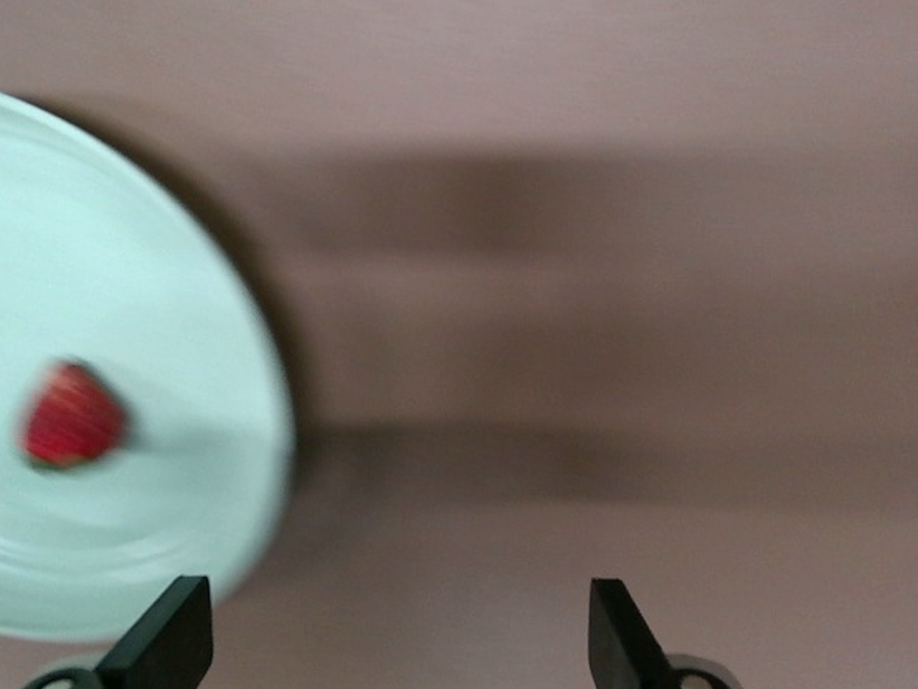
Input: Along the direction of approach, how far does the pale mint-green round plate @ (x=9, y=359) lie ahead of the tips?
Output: 6.4 cm
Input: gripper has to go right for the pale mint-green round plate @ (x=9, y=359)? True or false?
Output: false
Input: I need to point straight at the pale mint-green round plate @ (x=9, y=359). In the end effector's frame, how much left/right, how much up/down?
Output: left: 14.2 cm / up: 5.3 cm
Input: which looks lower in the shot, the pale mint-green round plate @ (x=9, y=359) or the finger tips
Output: the finger tips
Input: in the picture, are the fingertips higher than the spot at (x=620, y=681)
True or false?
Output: true
